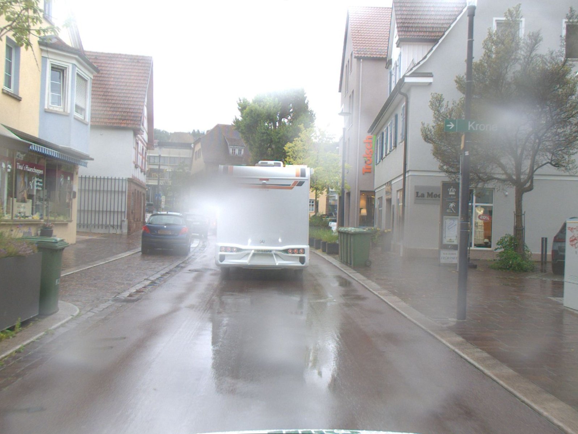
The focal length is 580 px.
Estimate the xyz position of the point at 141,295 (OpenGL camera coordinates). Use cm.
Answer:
(-281, -142, -1110)

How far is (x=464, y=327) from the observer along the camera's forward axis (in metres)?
8.29

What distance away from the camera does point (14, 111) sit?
1676cm

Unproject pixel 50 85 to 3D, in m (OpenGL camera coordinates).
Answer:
(-7.77, 4.09, -18.92)

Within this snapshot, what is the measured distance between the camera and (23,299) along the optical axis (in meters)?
7.32

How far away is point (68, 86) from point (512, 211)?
1623 centimetres

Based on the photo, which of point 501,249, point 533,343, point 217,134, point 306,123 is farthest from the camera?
point 217,134

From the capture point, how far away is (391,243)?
2508 cm

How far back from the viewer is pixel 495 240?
21.5m

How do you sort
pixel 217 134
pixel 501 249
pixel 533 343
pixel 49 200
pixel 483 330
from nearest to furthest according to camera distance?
1. pixel 533 343
2. pixel 483 330
3. pixel 501 249
4. pixel 49 200
5. pixel 217 134

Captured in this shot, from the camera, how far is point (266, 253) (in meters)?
13.5

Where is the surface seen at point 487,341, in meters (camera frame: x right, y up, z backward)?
(2.41, -1.43, -7.11)

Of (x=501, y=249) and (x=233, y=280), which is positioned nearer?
(x=233, y=280)

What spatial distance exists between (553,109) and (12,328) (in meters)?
14.8

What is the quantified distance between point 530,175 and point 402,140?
257 inches

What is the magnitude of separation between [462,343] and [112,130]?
1155 inches

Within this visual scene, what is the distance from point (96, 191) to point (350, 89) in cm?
1948

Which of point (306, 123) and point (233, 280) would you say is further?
point (306, 123)

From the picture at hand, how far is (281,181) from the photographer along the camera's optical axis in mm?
13629

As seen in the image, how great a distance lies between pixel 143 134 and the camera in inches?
1367

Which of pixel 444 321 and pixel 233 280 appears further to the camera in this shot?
pixel 233 280

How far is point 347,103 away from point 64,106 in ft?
88.7

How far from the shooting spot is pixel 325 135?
30.8m
